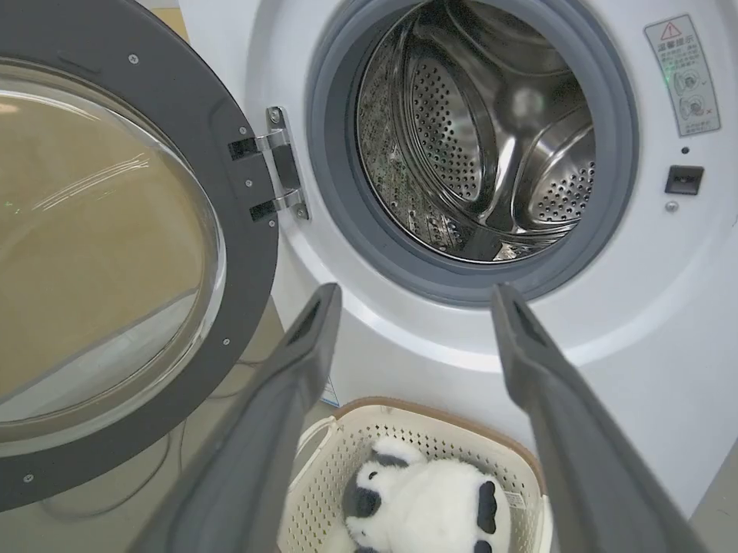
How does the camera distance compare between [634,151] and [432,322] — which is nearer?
[634,151]

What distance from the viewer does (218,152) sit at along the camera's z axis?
1.341 ft

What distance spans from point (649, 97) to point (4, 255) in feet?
1.666

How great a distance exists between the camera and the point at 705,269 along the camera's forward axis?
0.878 ft

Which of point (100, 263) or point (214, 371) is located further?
point (214, 371)

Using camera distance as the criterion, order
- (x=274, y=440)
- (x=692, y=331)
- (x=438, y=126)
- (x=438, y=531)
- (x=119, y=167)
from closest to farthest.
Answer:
(x=274, y=440) → (x=692, y=331) → (x=119, y=167) → (x=438, y=531) → (x=438, y=126)

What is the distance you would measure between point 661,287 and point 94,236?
505 mm

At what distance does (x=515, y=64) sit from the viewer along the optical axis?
0.601m

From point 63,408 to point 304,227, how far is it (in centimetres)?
31.5

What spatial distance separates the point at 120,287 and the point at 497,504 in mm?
465

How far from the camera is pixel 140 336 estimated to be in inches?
16.03

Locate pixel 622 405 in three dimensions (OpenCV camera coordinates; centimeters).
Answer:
(26.3, 13.6, 36.5)

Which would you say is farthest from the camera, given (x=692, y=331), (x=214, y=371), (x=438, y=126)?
(x=438, y=126)

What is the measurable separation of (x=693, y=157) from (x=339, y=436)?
0.515 m

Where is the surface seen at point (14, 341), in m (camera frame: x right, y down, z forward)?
(-0.297, 0.055, 0.335)

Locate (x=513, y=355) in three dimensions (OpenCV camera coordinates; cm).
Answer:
(3.4, 1.9, 8.6)

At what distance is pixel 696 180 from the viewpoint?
0.252 metres

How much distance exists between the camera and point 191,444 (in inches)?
29.45

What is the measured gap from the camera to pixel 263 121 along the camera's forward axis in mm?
467

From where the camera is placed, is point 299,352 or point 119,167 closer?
point 299,352

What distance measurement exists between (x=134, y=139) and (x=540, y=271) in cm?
39.8

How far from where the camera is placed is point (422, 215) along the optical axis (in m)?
0.751

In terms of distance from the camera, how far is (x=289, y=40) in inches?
15.60
